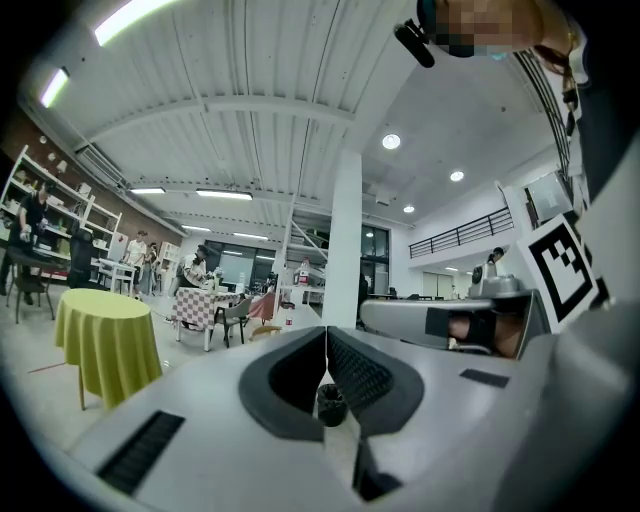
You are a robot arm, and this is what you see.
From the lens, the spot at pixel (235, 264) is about 480 centimeters away.
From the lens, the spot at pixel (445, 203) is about 565 centimeters away.
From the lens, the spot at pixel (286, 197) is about 301 centimeters away.
